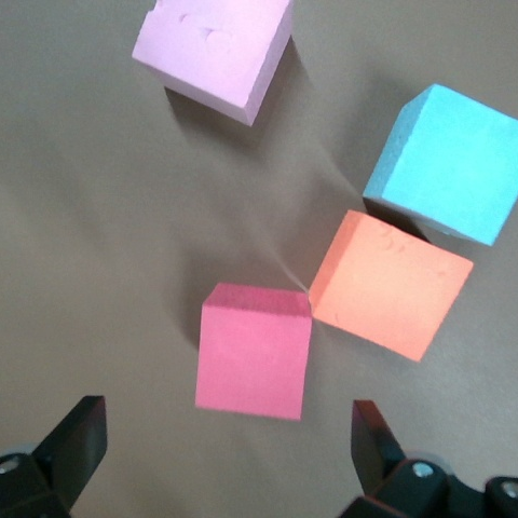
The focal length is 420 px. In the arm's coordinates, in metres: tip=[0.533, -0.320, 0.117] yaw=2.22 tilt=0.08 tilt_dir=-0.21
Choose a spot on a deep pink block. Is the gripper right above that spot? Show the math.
Deep pink block: pixel (256, 349)
Spot straight below the gripper: (244, 361)
Error right in the image ≈ 0.007 m
Error up in the image ≈ 0.007 m
Image right, in the arm's axes = (cos(yaw), sin(yaw)) = (cos(2.22), sin(2.22)) = (-0.605, 0.797)
Image up, in the arm's axes = (-sin(yaw), cos(yaw)) = (-0.797, -0.605)
Move = error right * image right + error up * image up = 0.007 * (-0.605, 0.797) + 0.007 * (-0.797, -0.605) = (-0.010, 0.001) m
New position = tip + move = (0.533, -0.320) + (-0.010, 0.001) = (0.523, -0.319) m
Distance to move = sqrt((-0.010)^2 + 0.001^2) = 0.010 m
Lined up (within 0.02 m)? 0.010 < 0.02, so yes
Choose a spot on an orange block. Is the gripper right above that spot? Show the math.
Orange block: pixel (389, 282)
Spot straight below the gripper: (244, 361)
Error right in the image ≈ 0.075 m
Error up in the image ≈ 0.043 m
Image right, in the arm's axes = (cos(yaw), sin(yaw)) = (cos(2.22), sin(2.22)) = (-0.605, 0.797)
Image up, in the arm's axes = (-sin(yaw), cos(yaw)) = (-0.797, -0.605)
Move = error right * image right + error up * image up = 0.075 * (-0.605, 0.797) + 0.043 * (-0.797, -0.605) = (-0.080, 0.034) m
New position = tip + move = (0.533, -0.320) + (-0.080, 0.034) = (0.453, -0.286) m
Distance to move = sqrt((-0.080)^2 + 0.034^2) = 0.087 m
Lined up (within 0.02 m)? 0.087 >= 0.02, so no
